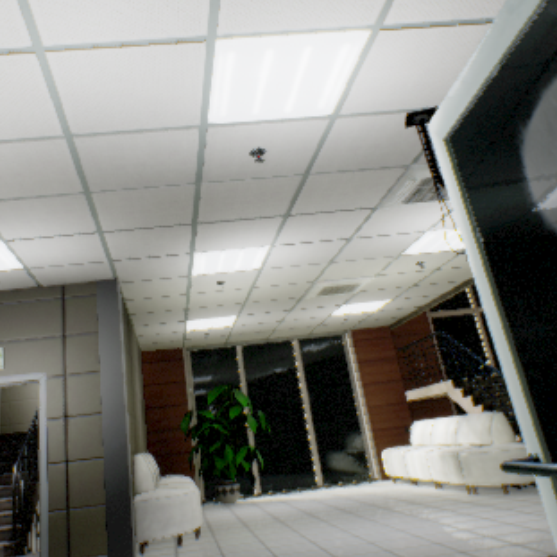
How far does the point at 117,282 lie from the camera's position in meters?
7.50

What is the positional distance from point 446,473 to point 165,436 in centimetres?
593

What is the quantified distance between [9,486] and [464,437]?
25.0ft

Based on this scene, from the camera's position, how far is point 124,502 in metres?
6.84

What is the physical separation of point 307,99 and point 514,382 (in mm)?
2859

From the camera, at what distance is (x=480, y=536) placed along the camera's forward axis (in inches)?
247

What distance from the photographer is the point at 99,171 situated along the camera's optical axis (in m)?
4.52

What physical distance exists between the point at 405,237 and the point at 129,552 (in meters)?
5.01

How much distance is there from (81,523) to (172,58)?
18.4ft

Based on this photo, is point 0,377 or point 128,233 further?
point 0,377

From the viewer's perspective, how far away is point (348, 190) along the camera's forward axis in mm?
5844

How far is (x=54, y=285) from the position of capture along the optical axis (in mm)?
7365

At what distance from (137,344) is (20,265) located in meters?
5.59

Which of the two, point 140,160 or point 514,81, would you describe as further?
point 140,160

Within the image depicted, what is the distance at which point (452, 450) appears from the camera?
10044mm

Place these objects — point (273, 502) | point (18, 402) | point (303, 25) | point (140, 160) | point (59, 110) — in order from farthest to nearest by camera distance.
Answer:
1. point (18, 402)
2. point (273, 502)
3. point (140, 160)
4. point (59, 110)
5. point (303, 25)

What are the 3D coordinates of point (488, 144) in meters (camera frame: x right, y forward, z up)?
(0.56, 1.61, 0.37)

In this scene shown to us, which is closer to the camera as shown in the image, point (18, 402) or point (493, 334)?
point (493, 334)

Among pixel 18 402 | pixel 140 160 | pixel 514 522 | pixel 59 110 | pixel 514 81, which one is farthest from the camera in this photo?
pixel 18 402

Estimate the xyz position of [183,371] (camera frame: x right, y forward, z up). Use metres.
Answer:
(-2.26, 13.47, -2.10)

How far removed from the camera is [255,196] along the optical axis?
5.58m

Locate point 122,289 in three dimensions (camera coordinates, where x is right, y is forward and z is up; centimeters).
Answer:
(-225, 806, -14)

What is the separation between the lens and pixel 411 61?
382 cm
